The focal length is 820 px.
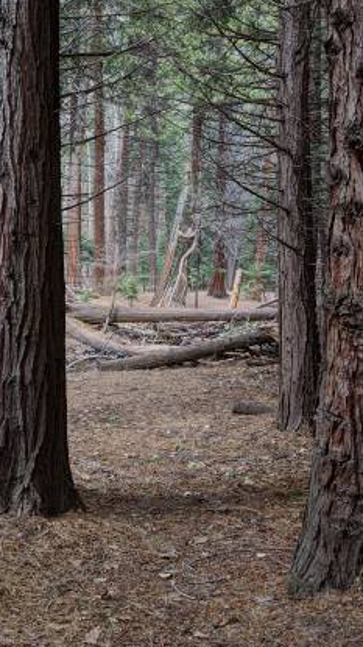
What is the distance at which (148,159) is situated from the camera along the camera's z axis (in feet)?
94.5

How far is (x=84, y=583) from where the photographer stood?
4.47m

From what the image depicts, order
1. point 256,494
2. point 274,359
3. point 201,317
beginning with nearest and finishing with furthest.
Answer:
1. point 256,494
2. point 274,359
3. point 201,317

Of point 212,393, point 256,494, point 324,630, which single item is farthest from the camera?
point 212,393

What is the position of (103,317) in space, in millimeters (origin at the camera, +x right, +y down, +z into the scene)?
(-1484, -124, 15655)

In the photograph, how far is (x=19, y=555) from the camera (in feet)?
15.5

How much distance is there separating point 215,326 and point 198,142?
723 centimetres

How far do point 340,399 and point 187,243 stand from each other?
20406 millimetres

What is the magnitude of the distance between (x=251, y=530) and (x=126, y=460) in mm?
2147

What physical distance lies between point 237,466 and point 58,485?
2.04m

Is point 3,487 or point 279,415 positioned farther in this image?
point 279,415

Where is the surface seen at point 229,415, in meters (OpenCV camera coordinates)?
(0.54, 1.03, 9.32)

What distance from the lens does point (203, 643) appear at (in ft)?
12.4

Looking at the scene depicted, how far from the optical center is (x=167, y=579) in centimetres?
457

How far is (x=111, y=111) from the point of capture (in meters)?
36.2

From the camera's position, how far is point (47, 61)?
514cm

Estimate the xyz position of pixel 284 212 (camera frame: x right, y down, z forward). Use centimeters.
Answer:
(103, -110, 810)

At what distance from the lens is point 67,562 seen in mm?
4730

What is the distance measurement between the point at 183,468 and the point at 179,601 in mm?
2731

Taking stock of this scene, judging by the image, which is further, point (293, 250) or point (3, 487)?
point (293, 250)

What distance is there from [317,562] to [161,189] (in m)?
29.0

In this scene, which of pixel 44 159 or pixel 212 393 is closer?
pixel 44 159

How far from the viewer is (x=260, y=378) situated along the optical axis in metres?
11.9
